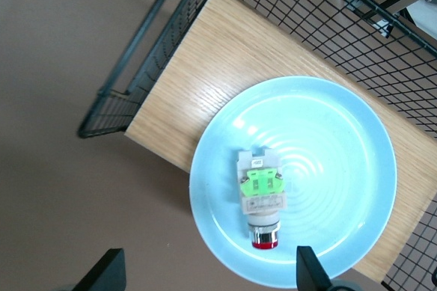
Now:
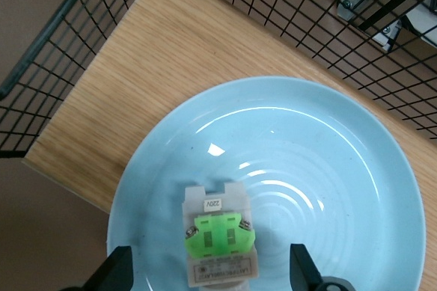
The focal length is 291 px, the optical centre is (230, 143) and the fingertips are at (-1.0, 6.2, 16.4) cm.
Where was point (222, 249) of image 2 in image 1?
[264, 191]
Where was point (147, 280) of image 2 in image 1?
[211, 211]
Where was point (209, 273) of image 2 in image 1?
[256, 205]
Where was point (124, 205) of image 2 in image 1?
[198, 164]
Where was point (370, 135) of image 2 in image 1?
[363, 115]
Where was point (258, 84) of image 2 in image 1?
[287, 81]
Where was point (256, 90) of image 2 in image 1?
[285, 84]
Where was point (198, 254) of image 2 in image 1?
[249, 194]
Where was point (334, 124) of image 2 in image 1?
[338, 108]
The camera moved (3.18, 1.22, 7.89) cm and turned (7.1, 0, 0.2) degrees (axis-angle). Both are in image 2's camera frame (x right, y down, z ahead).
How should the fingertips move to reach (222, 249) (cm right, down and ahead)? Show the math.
Same point in image 1: (264, 191)
Lens distortion: small
With the camera's turn undone = (264, 191) rotated by (-7.1, 0, -0.2) degrees = (265, 229)
Disparity in x = 265 - 222 = 43 px
Pixels from centre = 265 - 230 = 35 px
Depth = (focal length * move right - pixels from centre * move ahead) / disparity = (291 * 3.18 - 35 * 7.89) / 43 = (925.38 - 276.15) / 43 = 649.23 / 43 = 15.1 cm
Right of the camera = (x - centre x) * depth / focal length = (222 - 230) * 15.1 / 291 = -0.4 cm
Down from the camera = (y - centre y) * depth / focal length = (249 - 143) * 15.1 / 291 = 5.5 cm
From the fingertips = (right, down, depth) - fingertips = (-0.4, 5.5, 15.1) - (-1.0, 6.2, 16.4) = (0.6, -0.7, -1.3) cm
Between the fingers? yes
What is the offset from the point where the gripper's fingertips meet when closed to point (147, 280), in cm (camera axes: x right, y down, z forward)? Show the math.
Same point in image 1: (211, 211)
Lens distortion: small
With the camera's turn undone = (211, 211) rotated by (-7.1, 0, -0.2) degrees = (211, 250)
Disparity in x = 211 - 147 = 64 px
Pixels from centre = 211 - 230 = -19 px
Depth = (focal length * move right - pixels from centre * move ahead) / disparity = (291 * 3.18 - (-19) * 7.89) / 64 = (925.38 - (-149.91)) / 64 = 1075.29 / 64 = 16.8 cm
Right of the camera = (x - centre x) * depth / focal length = (147 - 230) * 16.8 / 291 = -4.8 cm
Down from the camera = (y - centre y) * depth / focal length = (280 - 143) * 16.8 / 291 = 7.9 cm
From the fingertips = (right, down, depth) - fingertips = (-4.8, 7.9, 16.8) - (-1.0, 6.2, 16.4) = (-3.8, 1.7, 0.4) cm
Between the fingers? maybe
